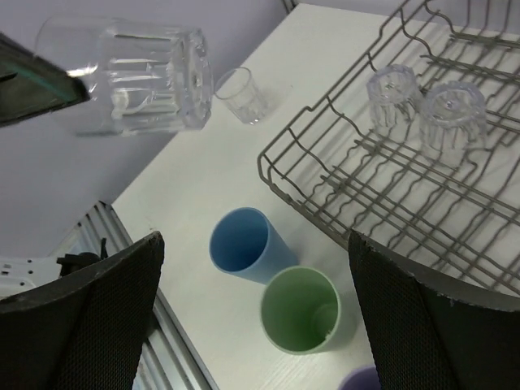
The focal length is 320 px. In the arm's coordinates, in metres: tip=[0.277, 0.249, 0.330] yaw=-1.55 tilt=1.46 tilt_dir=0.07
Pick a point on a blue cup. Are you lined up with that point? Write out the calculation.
Blue cup: at (248, 249)
Where the gripper would land if lowered vertically: (370, 340)
Error right in the image ≈ -0.139 m
Error up in the image ≈ 0.125 m
Image right, in the arm's axes = (cos(yaw), sin(yaw)) = (cos(-1.55), sin(-1.55)) = (0.021, -1.000)
Image up, in the arm's axes = (-sin(yaw), cos(yaw)) = (1.000, 0.021)
Move = error right × image right + error up × image up = -0.139 × (0.021, -1.000) + 0.125 × (1.000, 0.021) = (0.122, 0.142) m
New position = tip + move = (0.277, 0.249) + (0.122, 0.142) = (0.399, 0.391) m
Distance to move = √(0.122² + 0.142²) = 0.187 m
Lined up (within 0.02 m)? 0.187 ≥ 0.02, so no
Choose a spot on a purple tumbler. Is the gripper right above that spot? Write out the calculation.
Purple tumbler: at (363, 378)
Where the gripper would land if lowered vertically: (370, 340)
Error right in the image ≈ 0.003 m
Error up in the image ≈ -0.046 m
Image right, in the arm's axes = (cos(yaw), sin(yaw)) = (cos(-1.55), sin(-1.55)) = (0.021, -1.000)
Image up, in the arm's axes = (-sin(yaw), cos(yaw)) = (1.000, 0.021)
Move = error right × image right + error up × image up = 0.003 × (0.021, -1.000) + (-0.046) × (1.000, 0.021) = (-0.046, -0.004) m
New position = tip + move = (0.277, 0.249) + (-0.046, -0.004) = (0.231, 0.245) m
Distance to move = √((-0.046)² + (-0.004)²) = 0.046 m
Lined up (within 0.02 m)? 0.046 ≥ 0.02, so no
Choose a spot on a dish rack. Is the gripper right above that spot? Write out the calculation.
Dish rack: at (448, 218)
Where the gripper would land if lowered vertically: (370, 340)
Error right in the image ≈ 0.128 m
Error up in the image ≈ 0.134 m
Image right, in the arm's axes = (cos(yaw), sin(yaw)) = (cos(-1.55), sin(-1.55)) = (0.021, -1.000)
Image up, in the arm's axes = (-sin(yaw), cos(yaw)) = (1.000, 0.021)
Move = error right × image right + error up × image up = 0.128 × (0.021, -1.000) + 0.134 × (1.000, 0.021) = (0.137, -0.125) m
New position = tip + move = (0.277, 0.249) + (0.137, -0.125) = (0.414, 0.124) m
Distance to move = √(0.137² + (-0.125)²) = 0.185 m
Lined up (within 0.02 m)? 0.185 ≥ 0.02, so no
